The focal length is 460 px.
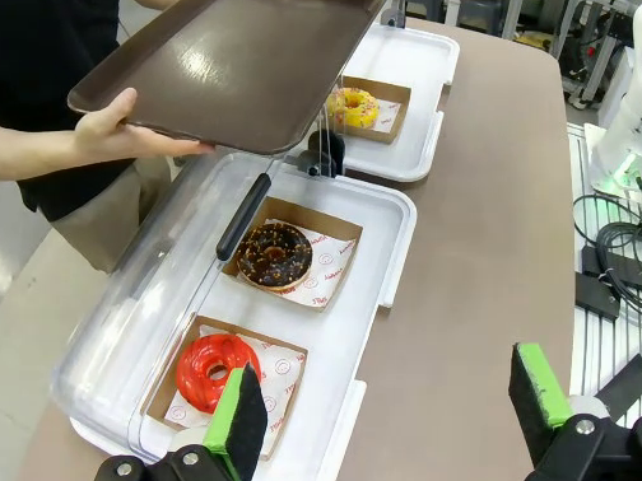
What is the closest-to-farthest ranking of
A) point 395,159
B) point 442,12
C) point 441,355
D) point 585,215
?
point 441,355
point 395,159
point 585,215
point 442,12

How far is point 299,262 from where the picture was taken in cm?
55.9

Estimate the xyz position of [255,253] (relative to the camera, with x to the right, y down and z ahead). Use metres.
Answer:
(-0.080, 0.016, 0.560)

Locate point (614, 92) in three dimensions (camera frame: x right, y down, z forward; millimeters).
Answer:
(1472, -744, 1909)

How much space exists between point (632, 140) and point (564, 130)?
19.1 centimetres

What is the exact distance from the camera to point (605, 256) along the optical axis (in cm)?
74.7

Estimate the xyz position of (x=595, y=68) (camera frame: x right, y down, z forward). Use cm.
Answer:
(149.1, -94.0, 208.3)

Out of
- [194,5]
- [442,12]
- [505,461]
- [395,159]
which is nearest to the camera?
[505,461]

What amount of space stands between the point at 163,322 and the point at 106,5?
1.500 ft

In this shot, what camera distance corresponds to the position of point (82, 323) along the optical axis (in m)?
0.367

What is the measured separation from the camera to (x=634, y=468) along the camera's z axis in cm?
8.6

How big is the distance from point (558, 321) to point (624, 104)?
0.573 m

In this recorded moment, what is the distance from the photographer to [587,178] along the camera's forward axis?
0.893 metres

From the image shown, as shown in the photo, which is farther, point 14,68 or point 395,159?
point 395,159

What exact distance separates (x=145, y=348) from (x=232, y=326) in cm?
11.3

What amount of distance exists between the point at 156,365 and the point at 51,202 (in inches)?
14.53

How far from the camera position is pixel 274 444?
450 mm

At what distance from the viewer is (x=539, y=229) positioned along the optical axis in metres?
0.631

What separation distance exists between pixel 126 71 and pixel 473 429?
0.585m

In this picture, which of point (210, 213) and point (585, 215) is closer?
point (210, 213)

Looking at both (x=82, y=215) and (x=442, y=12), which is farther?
(x=442, y=12)

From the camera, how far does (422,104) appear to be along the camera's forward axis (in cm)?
78.0

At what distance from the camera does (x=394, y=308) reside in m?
0.556
